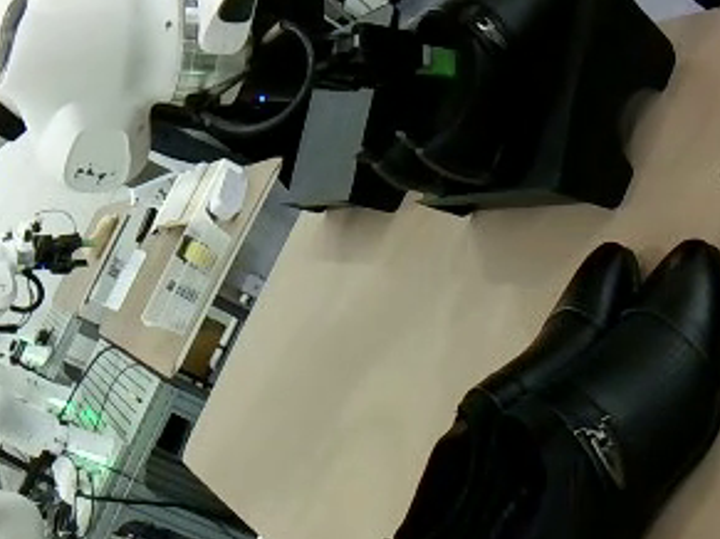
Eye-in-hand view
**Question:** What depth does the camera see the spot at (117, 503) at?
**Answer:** ~2016 mm

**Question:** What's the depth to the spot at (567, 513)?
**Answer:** ~468 mm

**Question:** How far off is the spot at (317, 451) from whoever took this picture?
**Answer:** ~907 mm

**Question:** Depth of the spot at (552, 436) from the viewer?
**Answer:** ~484 mm

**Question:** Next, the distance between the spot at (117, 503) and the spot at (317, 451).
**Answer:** ~1282 mm

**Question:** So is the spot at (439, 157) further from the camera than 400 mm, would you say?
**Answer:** yes

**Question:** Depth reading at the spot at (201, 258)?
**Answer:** ~2219 mm

